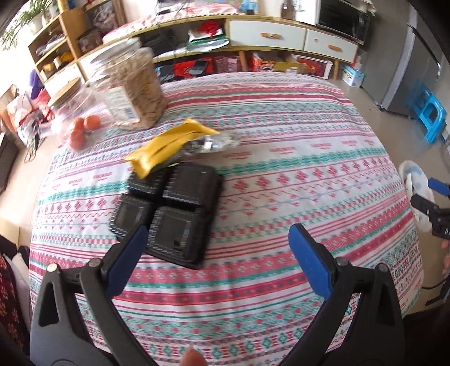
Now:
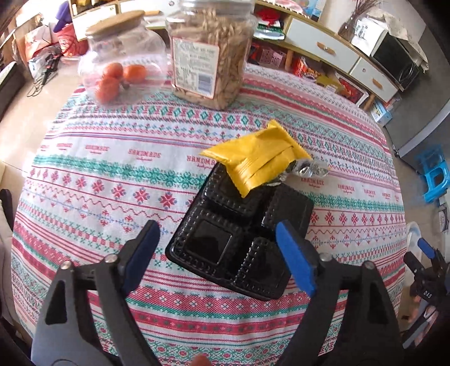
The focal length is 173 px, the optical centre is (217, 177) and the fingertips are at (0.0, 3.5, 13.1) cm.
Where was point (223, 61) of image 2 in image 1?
[130, 93]
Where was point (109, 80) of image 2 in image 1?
[75, 132]
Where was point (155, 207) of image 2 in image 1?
[110, 208]
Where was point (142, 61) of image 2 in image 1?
[95, 112]
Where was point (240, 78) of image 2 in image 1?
[159, 97]
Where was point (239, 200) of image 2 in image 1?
[147, 183]
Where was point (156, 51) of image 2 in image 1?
[99, 102]
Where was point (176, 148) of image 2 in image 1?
[121, 165]
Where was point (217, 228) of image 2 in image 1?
[133, 206]
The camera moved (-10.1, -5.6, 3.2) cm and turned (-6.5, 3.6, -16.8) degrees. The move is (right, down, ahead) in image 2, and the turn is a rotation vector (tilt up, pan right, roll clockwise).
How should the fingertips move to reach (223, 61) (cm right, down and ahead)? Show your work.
Match in image 1: (130, 93)
Lens distortion: too large to triangulate
Estimated depth ≈ 15.3 cm
Right of the camera ≈ 0.6 cm
Down from the camera ≈ -12.2 cm
From the fingertips = (right, down, depth) − fingertips = (0.6, -12.2, 15.3) − (0.0, 3.5, 13.1) = (0.6, -15.7, 2.2) cm
Between the fingers? no
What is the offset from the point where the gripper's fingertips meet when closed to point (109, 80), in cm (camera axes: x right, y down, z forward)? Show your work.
Match in image 1: (75, 132)
Lens distortion: too large to triangulate
Estimated depth ≈ 18.8 cm
Right of the camera ≈ -15.9 cm
Down from the camera ≈ -14.2 cm
From the fingertips = (right, down, depth) − fingertips = (-15.9, -14.2, 18.8) − (0.0, 3.5, 13.1) = (-15.9, -17.7, 5.7) cm
Between the fingers? no
